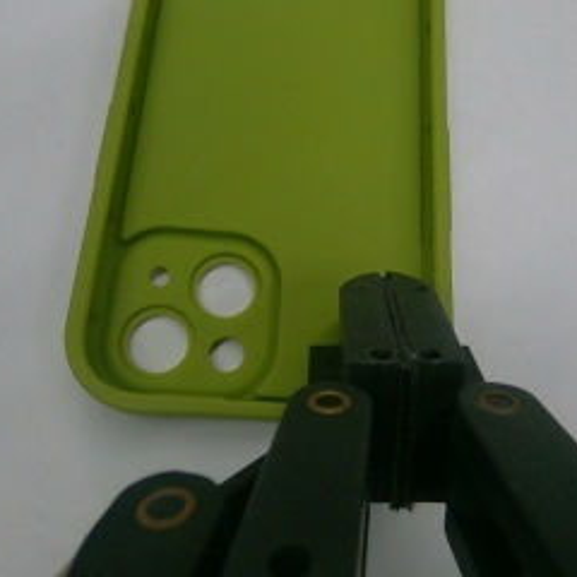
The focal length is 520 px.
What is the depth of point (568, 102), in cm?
14.3
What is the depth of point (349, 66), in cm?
12.6
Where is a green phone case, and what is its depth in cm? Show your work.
Location: (275, 171)
Endpoints: (92, 209), (448, 209)
Size in the image = 448 - 92 = 356 px
Real size ~ 7.6 cm
Distance from the camera = focal length * real size / size in the image = 520 * 7.6 / 356 = 11.1 cm
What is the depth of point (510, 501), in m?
0.053
